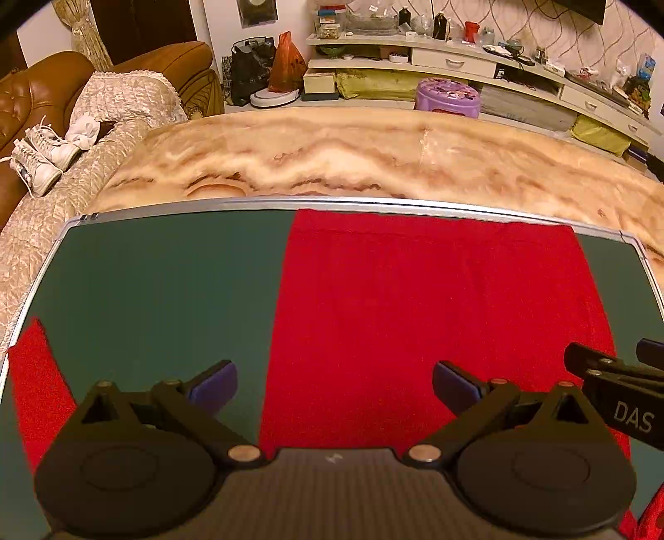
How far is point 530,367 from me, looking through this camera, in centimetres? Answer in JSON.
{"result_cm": 20.8}
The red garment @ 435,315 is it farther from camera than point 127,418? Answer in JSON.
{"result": true}
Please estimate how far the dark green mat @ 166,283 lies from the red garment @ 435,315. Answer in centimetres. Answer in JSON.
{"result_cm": 25.1}
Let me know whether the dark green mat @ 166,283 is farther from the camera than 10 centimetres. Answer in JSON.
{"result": true}
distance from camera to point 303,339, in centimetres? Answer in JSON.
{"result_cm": 23.6}
